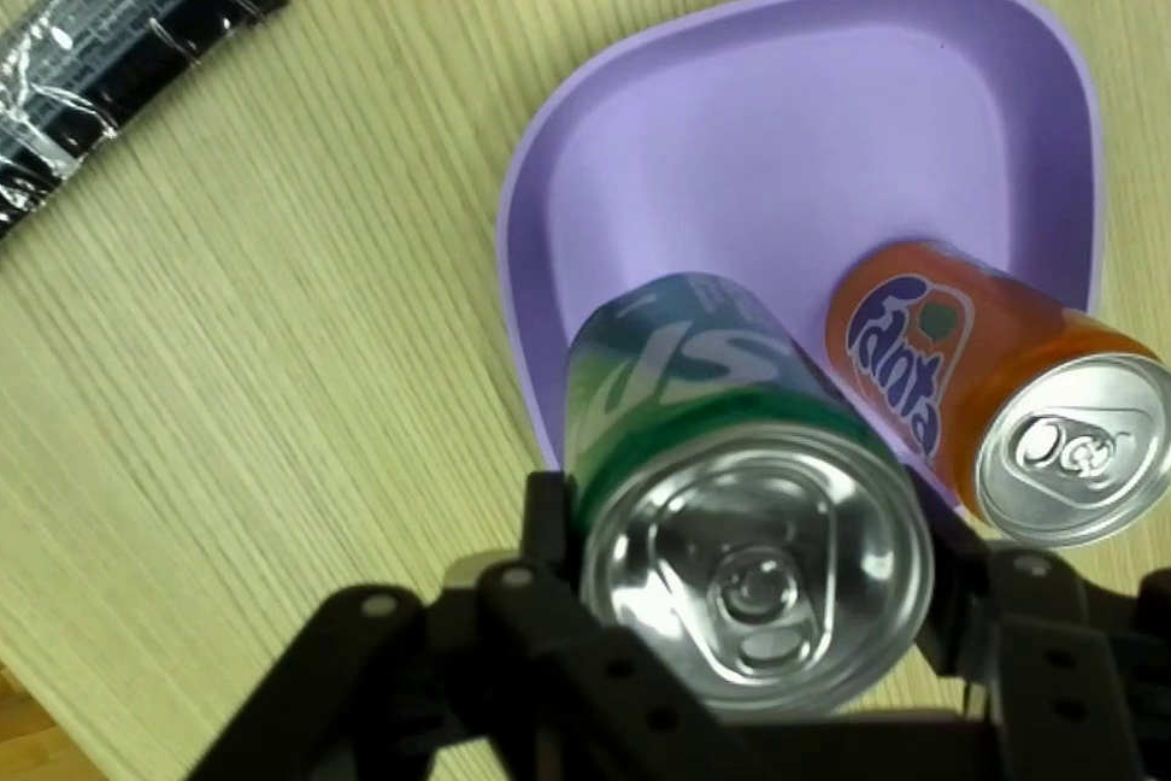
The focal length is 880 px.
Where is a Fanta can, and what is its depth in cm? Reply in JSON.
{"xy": [1040, 411], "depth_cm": 21.0}
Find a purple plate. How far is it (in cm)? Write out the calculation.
Location: (783, 134)
Edge pixels: (500, 276), (1095, 101)
Apparent size = sqrt((1095 - 500)^2 + (276 - 101)^2) = 620 px
Physical size: about 18.0 cm
Distance from the camera = focal length * physical size / apparent size = 880 * 18.0 / 620 = 25.5 cm
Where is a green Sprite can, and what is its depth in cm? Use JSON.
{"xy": [746, 510], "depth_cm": 13.9}
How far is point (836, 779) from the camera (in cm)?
8.6
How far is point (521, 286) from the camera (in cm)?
27.3
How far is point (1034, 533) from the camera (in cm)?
22.1
